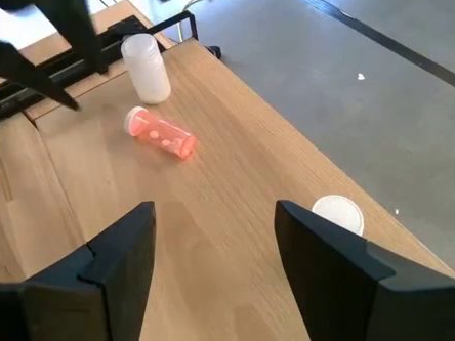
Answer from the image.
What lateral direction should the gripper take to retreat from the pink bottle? right
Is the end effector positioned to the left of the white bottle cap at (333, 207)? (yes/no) yes
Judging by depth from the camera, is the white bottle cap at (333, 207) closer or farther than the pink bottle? closer
